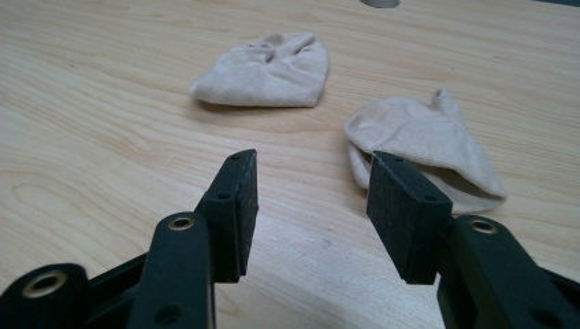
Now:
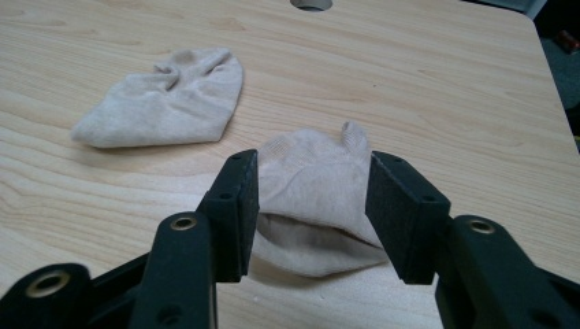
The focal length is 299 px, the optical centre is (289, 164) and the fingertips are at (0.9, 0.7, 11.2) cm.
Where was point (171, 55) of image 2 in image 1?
[261, 38]
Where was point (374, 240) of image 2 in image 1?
[482, 184]
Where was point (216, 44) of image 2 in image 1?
[298, 32]
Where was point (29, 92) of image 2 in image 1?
[142, 65]
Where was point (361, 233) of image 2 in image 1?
[472, 175]
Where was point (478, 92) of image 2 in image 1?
[559, 75]
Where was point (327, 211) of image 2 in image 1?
[439, 153]
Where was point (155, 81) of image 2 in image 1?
[256, 53]
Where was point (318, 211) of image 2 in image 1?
[430, 152]
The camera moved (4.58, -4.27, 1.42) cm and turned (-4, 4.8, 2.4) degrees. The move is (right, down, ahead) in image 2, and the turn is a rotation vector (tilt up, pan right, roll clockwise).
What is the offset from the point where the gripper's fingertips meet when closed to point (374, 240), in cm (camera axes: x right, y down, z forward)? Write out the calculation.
In image 1: (482, 184)
Lens distortion: small
Corrected for the turn = (482, 184) rotated by (4, -4.8, -2.4) degrees = (448, 155)
Shift in y = 155 - 240 = -85 px
Pixels from centre = 155 - 164 = -9 px
Depth = (focal length * move down - pixels from centre * move ahead) / shift = (299 * (-4.27) - (-9) * 1.42) / (-85) = (-1276.73 - (-12.78)) / (-85) = -1263.95 / (-85) = 14.9 cm
Right of the camera = (x - centre x) * depth / focal length = (374 - 289) * 14.9 / 299 = 4.2 cm
Down from the camera = (y - centre y) * depth / focal length = (240 - 164) * 14.9 / 299 = 3.8 cm
From the fingertips = (right, down, depth) - fingertips = (4.2, 3.8, 14.9) - (0.9, 0.7, 11.2) = (3.3, 3.1, 3.7) cm
Between the fingers? no
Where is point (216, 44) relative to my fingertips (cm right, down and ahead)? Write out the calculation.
In image 1: (298, 32)
Lens distortion: small
Corrected for the turn = (298, 32) rotated by (4, -4.8, -2.4) degrees = (267, 6)
Shift in x = 267 - 216 = 51 px
Pixels from centre = 267 - 289 = -22 px
Depth = (focal length * move right - pixels from centre * move ahead) / shift = (299 * 4.58 - (-22) * 1.42) / 51 = (1369.42 - (-31.24)) / 51 = 1400.66 / 51 = 27.5 cm
Right of the camera = (x - centre x) * depth / focal length = (216 - 289) * 27.5 / 299 = -6.7 cm
Down from the camera = (y - centre y) * depth / focal length = (44 - 164) * 27.5 / 299 = -11.0 cm
From the fingertips = (right, down, depth) - fingertips = (-6.7, -11.0, 27.5) - (0.9, 0.7, 11.2) = (-7.6, -11.7, 16.3) cm
Between the fingers? no
